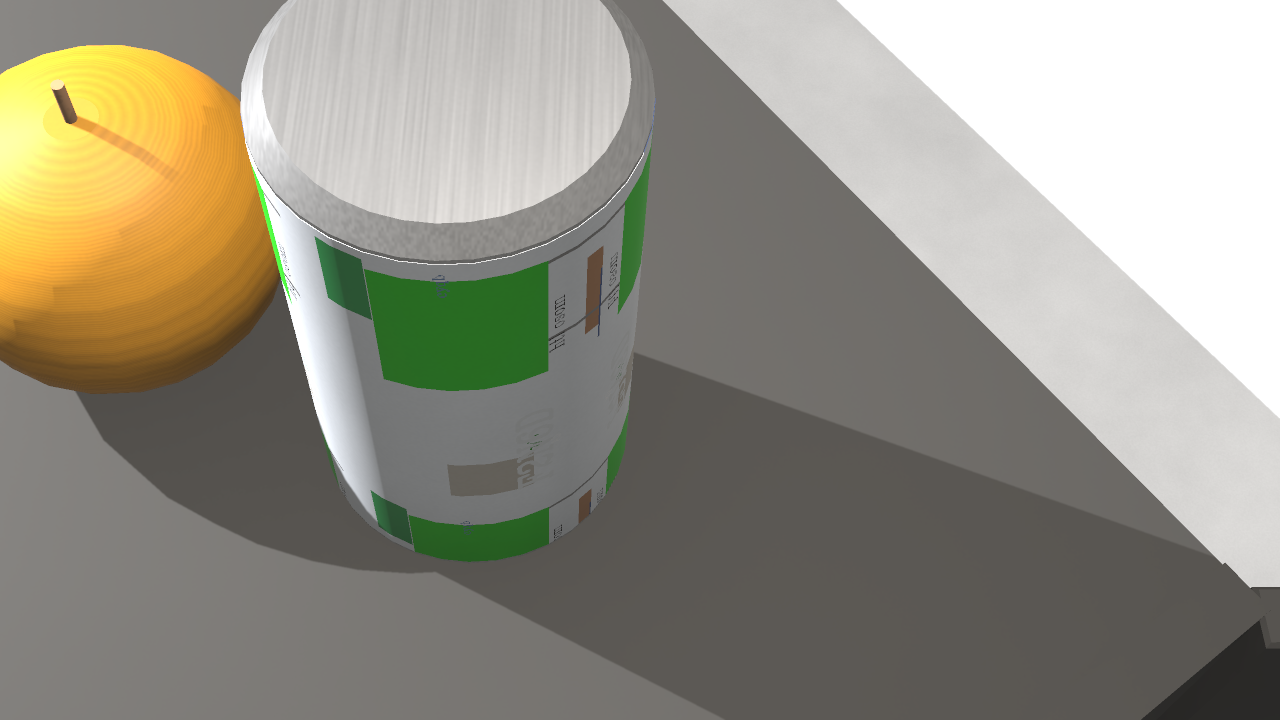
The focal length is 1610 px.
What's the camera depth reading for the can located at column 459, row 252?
24.1 centimeters.
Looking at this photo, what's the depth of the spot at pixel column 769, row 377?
37.1 centimeters.
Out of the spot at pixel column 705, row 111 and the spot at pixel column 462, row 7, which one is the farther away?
The spot at pixel column 705, row 111.
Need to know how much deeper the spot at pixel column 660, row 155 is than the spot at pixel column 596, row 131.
15.1 centimeters.
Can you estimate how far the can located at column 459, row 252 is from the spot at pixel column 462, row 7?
4.6 centimeters.
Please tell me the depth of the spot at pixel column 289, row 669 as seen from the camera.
33.0 centimeters.
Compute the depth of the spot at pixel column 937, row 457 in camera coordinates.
36.2 centimeters.
